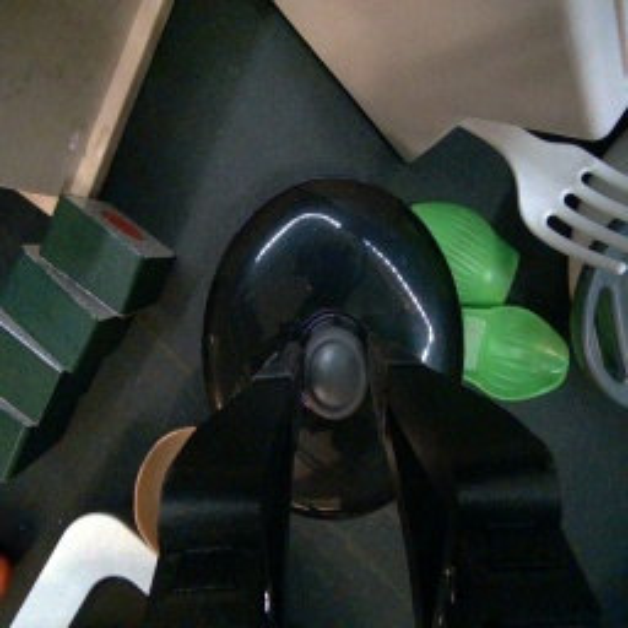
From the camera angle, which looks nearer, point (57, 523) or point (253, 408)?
point (253, 408)

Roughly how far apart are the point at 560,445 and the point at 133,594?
0.701ft

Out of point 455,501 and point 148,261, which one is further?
point 148,261

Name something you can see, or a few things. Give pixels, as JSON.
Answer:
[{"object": "white spatula", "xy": [553, 185]}, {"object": "black pot lid", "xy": [334, 275]}]

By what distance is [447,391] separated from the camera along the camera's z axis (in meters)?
0.097

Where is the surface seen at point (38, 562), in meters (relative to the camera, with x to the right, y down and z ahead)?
(-0.136, 0.092, 0.187)

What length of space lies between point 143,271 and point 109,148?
0.196 feet

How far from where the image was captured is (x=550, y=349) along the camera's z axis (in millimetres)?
183

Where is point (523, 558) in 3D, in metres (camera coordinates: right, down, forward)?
(0.037, 0.033, 0.068)

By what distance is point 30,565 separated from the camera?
18.8 centimetres

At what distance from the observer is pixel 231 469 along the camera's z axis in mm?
74

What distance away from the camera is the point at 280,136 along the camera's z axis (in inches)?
7.75

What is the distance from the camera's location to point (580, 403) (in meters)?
0.204

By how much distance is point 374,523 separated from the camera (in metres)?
0.185

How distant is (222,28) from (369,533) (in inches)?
7.96

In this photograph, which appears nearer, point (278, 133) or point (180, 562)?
point (180, 562)

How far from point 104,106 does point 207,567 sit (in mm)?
174

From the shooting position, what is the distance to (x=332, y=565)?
18.7cm
